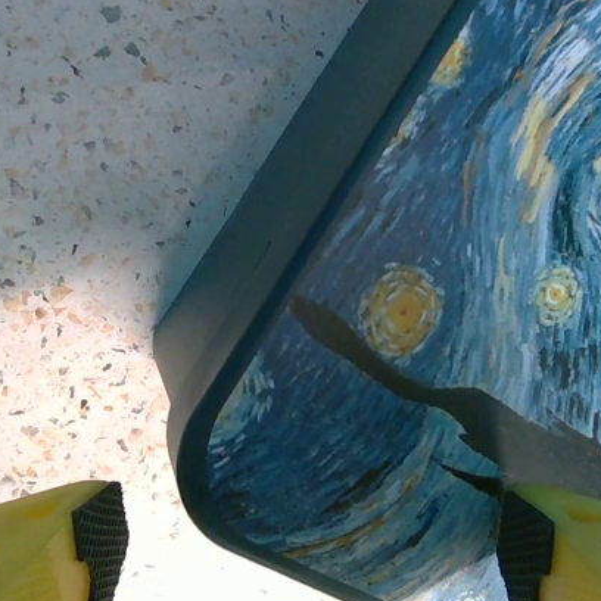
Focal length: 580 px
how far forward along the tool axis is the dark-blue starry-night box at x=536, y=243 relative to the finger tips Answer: Around 1.3cm
